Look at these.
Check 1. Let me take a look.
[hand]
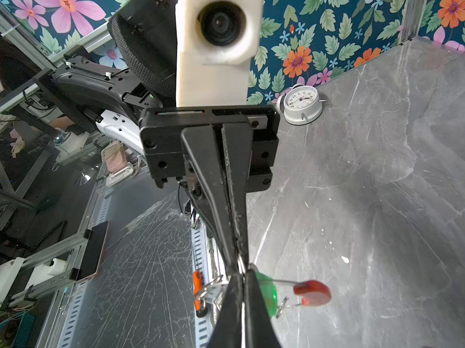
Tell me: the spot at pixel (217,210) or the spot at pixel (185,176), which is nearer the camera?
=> the spot at pixel (217,210)
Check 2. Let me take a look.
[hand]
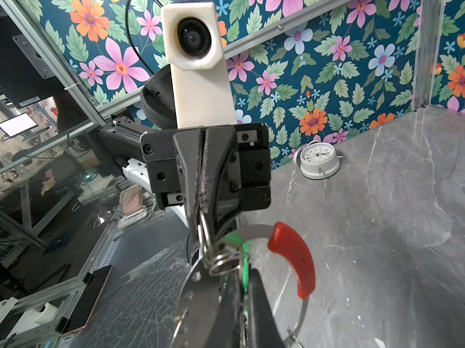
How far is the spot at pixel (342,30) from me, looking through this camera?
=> ~0.557 m
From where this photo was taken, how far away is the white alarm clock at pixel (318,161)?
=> ~0.570 m
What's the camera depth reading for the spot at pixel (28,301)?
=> ~0.684 m
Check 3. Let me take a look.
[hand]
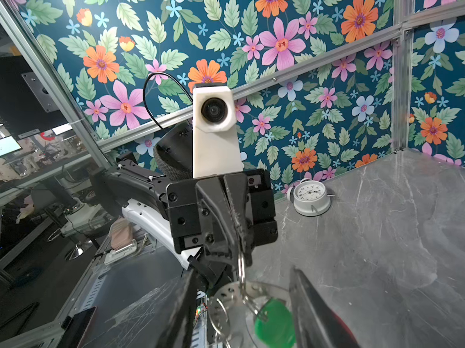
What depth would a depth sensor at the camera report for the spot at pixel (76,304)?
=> ~0.660 m
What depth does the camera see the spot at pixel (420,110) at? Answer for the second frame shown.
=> ~0.612 m
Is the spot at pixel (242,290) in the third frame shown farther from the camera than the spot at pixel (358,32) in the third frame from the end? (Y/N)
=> N
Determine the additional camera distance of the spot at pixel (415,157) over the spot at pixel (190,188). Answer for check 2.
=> ~0.391 m
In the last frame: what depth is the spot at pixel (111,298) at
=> ~0.627 m
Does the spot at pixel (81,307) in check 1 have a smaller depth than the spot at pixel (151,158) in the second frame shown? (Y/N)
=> N
